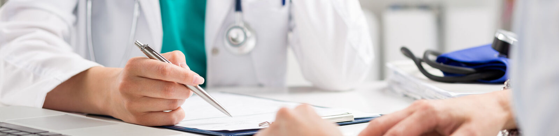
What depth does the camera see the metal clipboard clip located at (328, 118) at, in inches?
24.5 in.
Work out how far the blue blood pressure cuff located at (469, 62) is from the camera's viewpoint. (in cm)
86.4 cm.
